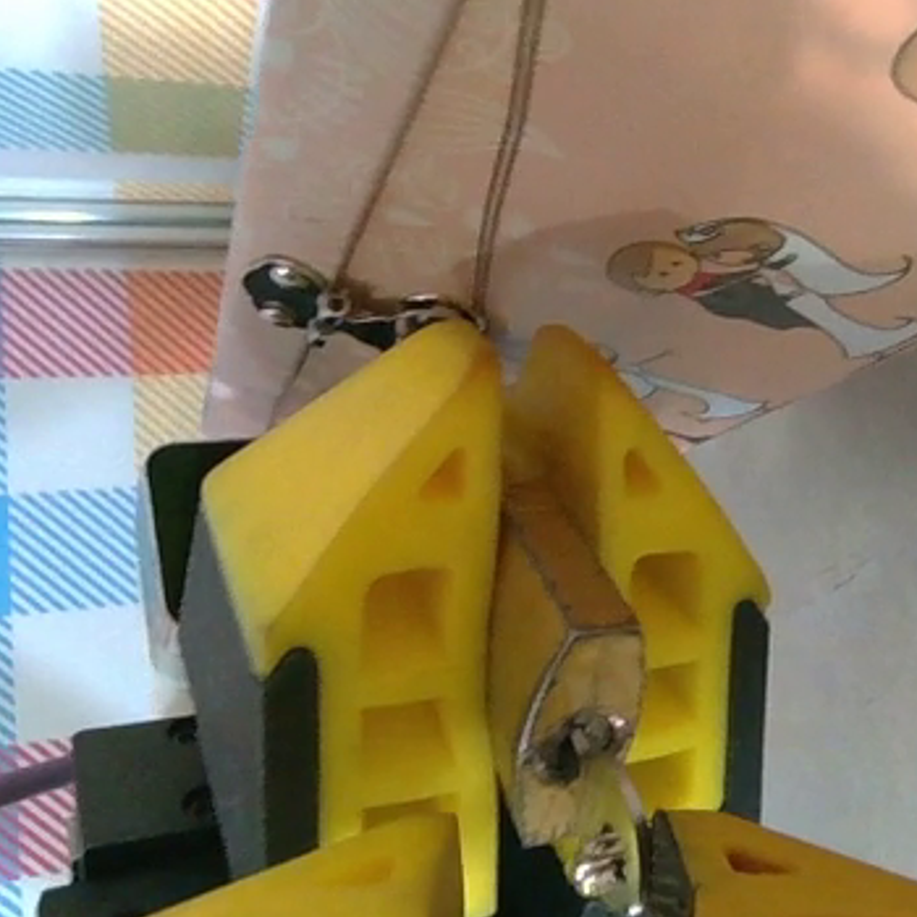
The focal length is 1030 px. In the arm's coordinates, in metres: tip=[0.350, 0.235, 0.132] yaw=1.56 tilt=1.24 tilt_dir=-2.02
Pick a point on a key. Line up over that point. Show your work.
Key: pixel (593, 805)
Spot straight below the gripper: right of the image
Gap right in the image ≈ -0.013 m
Gap up in the image ≈ 0.001 m
Image right, in the arm's axes = (cos(yaw), sin(yaw)) = (cos(1.56), sin(1.56)) = (0.011, 1.000)
Image up, in the arm's axes = (-sin(yaw), cos(yaw)) = (-1.000, 0.011)
Move = gap right × image right + gap up × image up = -0.013 × (0.011, 1.000) + 0.001 × (-1.000, 0.011) = (-0.001, -0.013) m
Goal = tip + move = (0.350, 0.235) + (-0.001, -0.013) = (0.349, 0.222) m
Distance to move = √((-0.001)² + (-0.013)²) = 0.013 m
Lined up before the move (within 0.02 m)? 0.013 < 0.02, so yes
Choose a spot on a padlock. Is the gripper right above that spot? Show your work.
Padlock: pixel (548, 609)
Spot straight below the gripper: right of the image
Gap right in the image ≈ -0.006 m
Gap up in the image ≈ 0.023 m
Image right, in the arm's axes = (cos(yaw), sin(yaw)) = (cos(1.56), sin(1.56)) = (0.011, 1.000)
Image up, in the arm's axes = (-sin(yaw), cos(yaw)) = (-1.000, 0.011)
Move = gap right × image right + gap up × image up = -0.006 × (0.011, 1.000) + 0.023 × (-1.000, 0.011) = (-0.023, -0.006) m
Goal = tip + move = (0.350, 0.235) + (-0.023, -0.006) = (0.327, 0.229) m
Distance to move = √((-0.023)² + (-0.006)²) = 0.024 m
Lined up (within 0.02 m)? 0.024 ≥ 0.02, so no
